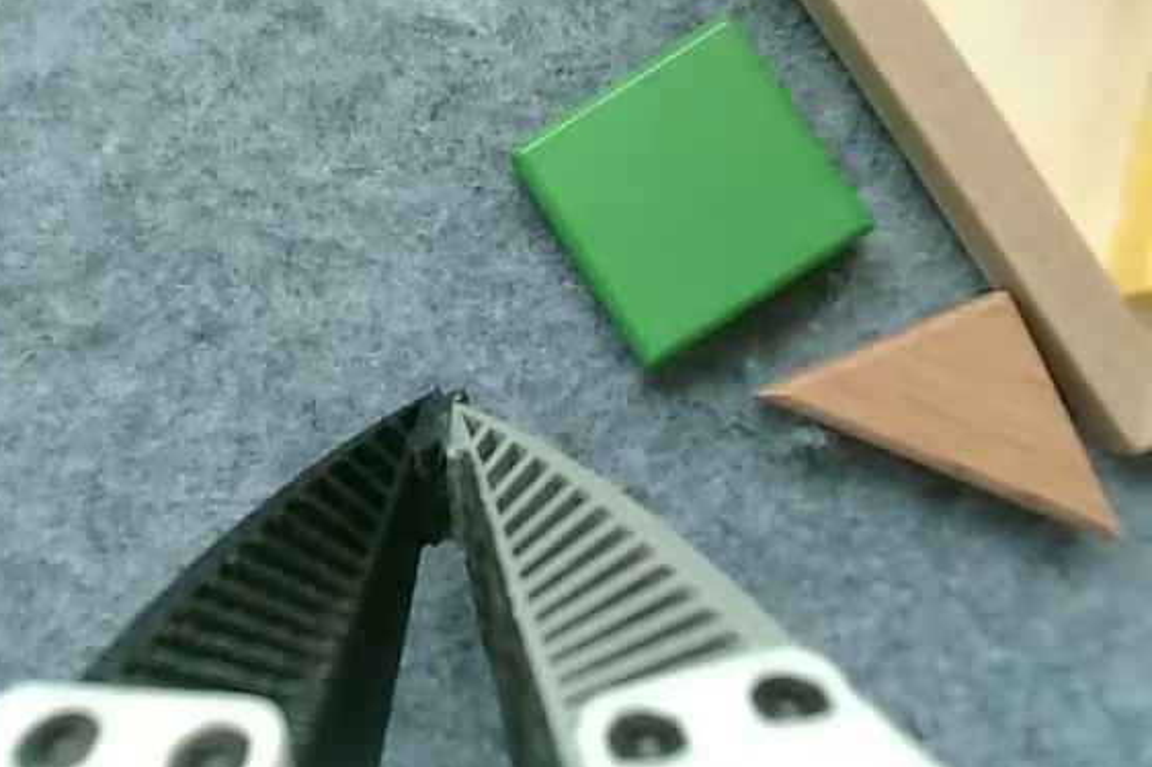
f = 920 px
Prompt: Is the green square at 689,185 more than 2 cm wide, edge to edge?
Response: Yes.

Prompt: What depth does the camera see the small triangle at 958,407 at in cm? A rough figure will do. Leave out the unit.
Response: 12

